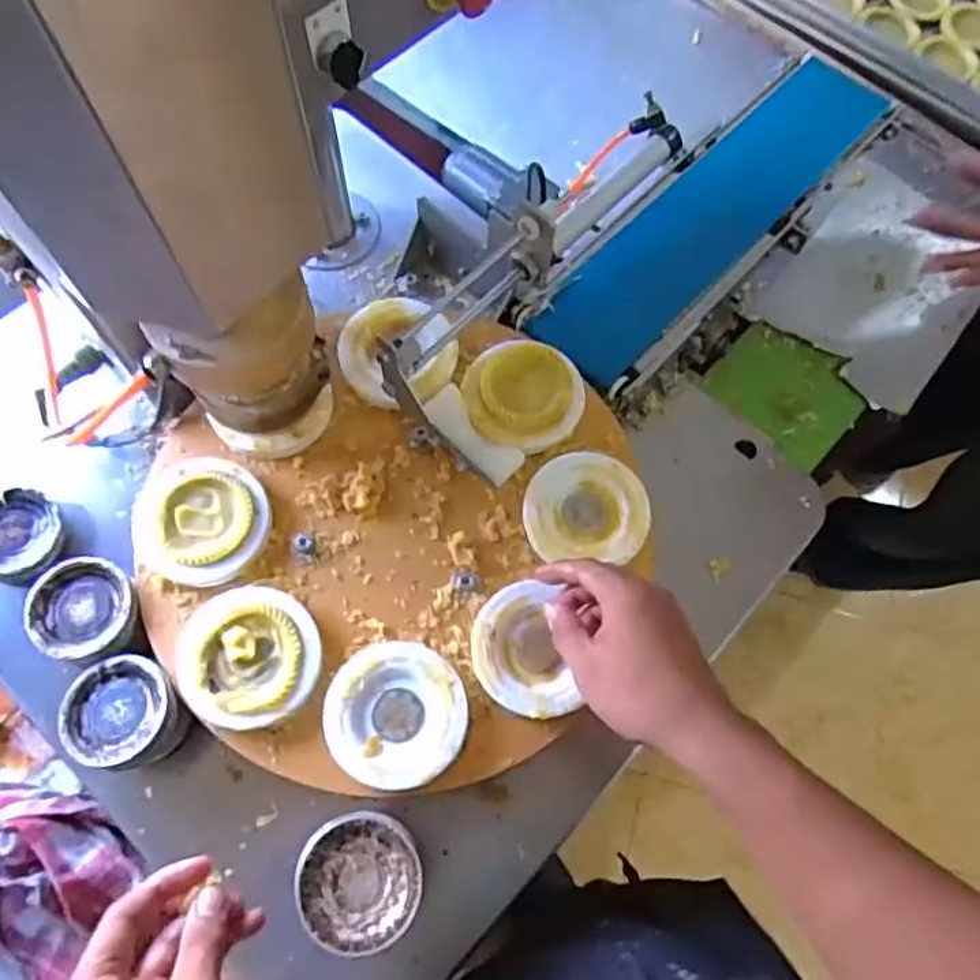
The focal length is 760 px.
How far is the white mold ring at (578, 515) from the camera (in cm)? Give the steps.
Edges: (521, 508), (651, 508)
Actual size: about 10.3 cm
Size in the image = 651 - 521 = 130 px
Distance from the camera = focal length * actual size / size in the image = 760 * 10.3 / 130 = 60.2 cm
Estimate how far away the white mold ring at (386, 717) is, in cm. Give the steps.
Edges: (395, 641), (395, 792)
Actual size: about 10.9 cm
Size in the image = 792 - 641 = 151 px
Distance from the camera = focal length * actual size / size in the image = 760 * 10.9 / 151 = 54.9 cm
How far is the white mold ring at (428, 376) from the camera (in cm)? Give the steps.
Edges: (336, 351), (459, 351)
Actual size: about 10.5 cm
Size in the image = 459 - 336 = 123 px
Distance from the camera = focal length * actual size / size in the image = 760 * 10.5 / 123 = 64.9 cm
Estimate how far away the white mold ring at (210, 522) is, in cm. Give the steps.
Edges: (131, 522), (272, 522)
Actual size: about 10.8 cm
Size in the image = 272 - 131 = 141 px
Distance from the camera = focal length * actual size / size in the image = 760 * 10.8 / 141 = 58.2 cm
